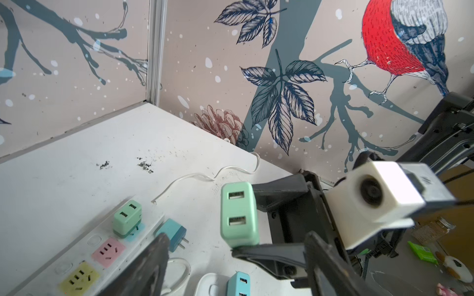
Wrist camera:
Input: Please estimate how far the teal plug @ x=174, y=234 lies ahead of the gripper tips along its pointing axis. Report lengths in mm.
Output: Around 160 millimetres.
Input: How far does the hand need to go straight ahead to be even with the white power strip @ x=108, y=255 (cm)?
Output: Around 10.6 centimetres.
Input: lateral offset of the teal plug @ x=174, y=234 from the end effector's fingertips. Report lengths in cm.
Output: Left: 11.8 centimetres.
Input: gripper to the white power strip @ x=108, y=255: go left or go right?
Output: Left.
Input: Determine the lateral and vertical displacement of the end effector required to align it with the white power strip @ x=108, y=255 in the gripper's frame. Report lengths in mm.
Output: Left: 205 millimetres; down: 184 millimetres.
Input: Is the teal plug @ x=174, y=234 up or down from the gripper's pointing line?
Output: Down.
